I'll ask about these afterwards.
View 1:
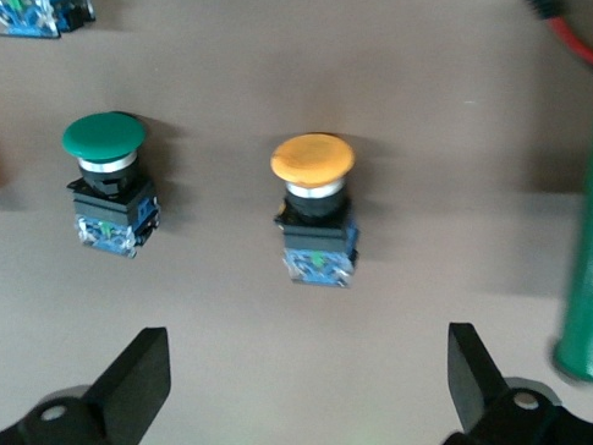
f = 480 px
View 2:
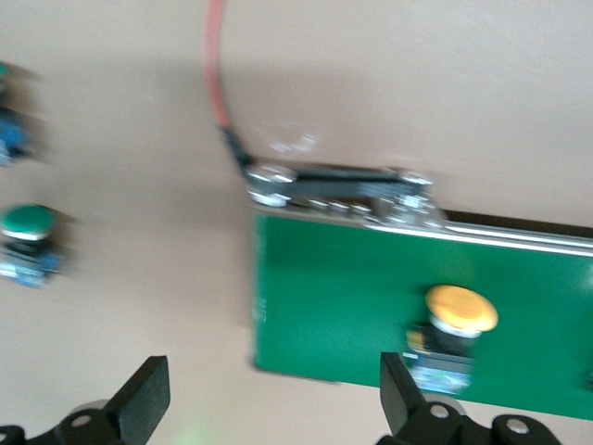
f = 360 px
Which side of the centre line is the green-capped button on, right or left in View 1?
Left.

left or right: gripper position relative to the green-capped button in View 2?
Right.

